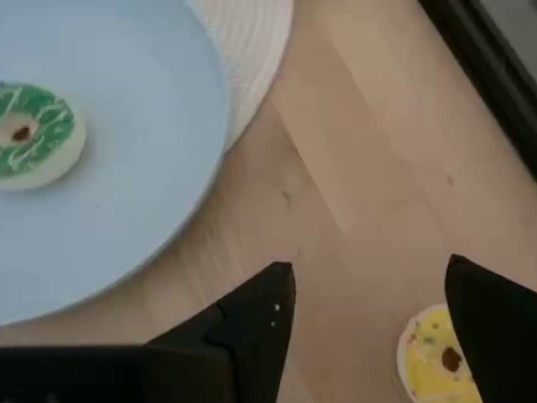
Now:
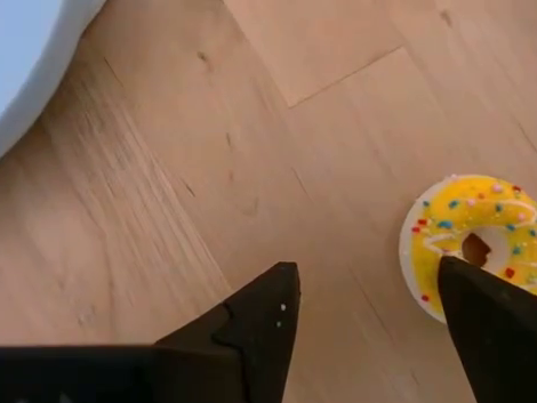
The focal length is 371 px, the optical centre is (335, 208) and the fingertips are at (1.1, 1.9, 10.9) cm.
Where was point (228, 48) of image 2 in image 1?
[303, 190]
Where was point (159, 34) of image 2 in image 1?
[256, 180]
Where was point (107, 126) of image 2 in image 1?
[217, 242]
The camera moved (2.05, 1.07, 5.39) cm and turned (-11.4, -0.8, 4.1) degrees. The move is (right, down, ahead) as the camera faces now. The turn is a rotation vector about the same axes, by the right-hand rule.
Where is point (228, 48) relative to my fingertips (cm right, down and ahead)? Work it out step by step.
In image 1: (303, 190)
Lens distortion: small
With the camera's turn undone = (303, 190) rotated by (11.4, 0.8, -4.1) degrees = (303, 117)
Shift in x = 303 - 228 = 75 px
Pixels from centre = 303 - 335 = -32 px
Depth = (focal length × move right - pixels from centre × move ahead) / shift = (371 × 2.05 - (-32) × 5.39) / 75 = (760.55 - (-172.48)) / 75 = 933.03 / 75 = 12.4 cm
Right of the camera = (x - centre x) × depth / focal length = (228 - 335) × 12.4 / 371 = -3.6 cm
Down from the camera = (y - centre y) × depth / focal length = (48 - 208) × 12.4 / 371 = -5.3 cm
From the fingertips = (right, down, depth) - fingertips = (-3.6, -5.3, 12.4) - (1.1, 1.9, 10.9) = (-4.7, -7.2, 1.5) cm
If I closed now, would that point be between the fingertips? no
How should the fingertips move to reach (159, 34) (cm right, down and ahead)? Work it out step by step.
In image 1: (256, 180)
Lens distortion: small
With the camera's turn undone = (256, 180) rotated by (11.4, 0.8, -4.1) degrees = (254, 110)
Shift in x = 254 - 159 = 95 px
Pixels from centre = 254 - 335 = -81 px
Depth = (focal length × move right - pixels from centre × move ahead) / shift = (371 × 2.05 - (-81) × 5.39) / 95 = (760.55 - (-436.59)) / 95 = 1197.14 / 95 = 12.6 cm
Right of the camera = (x - centre x) × depth / focal length = (159 - 335) × 12.6 / 371 = -6.0 cm
Down from the camera = (y - centre y) × depth / focal length = (34 - 208) × 12.6 / 371 = -5.9 cm
From the fingertips = (right, down, depth) - fingertips = (-6.0, -5.9, 12.6) - (1.1, 1.9, 10.9) = (-7.1, -7.8, 1.7) cm
If I closed now, would that point be between the fingertips? no
